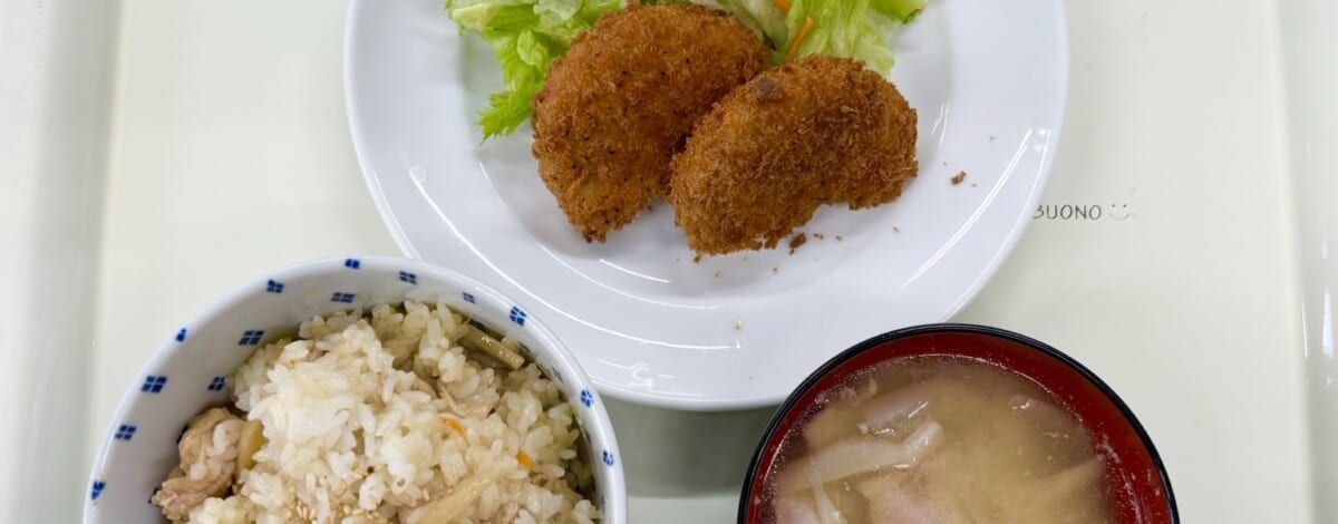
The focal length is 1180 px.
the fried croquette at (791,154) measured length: 74 millimetres
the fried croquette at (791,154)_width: 42 millimetres
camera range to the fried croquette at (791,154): 347 millimetres
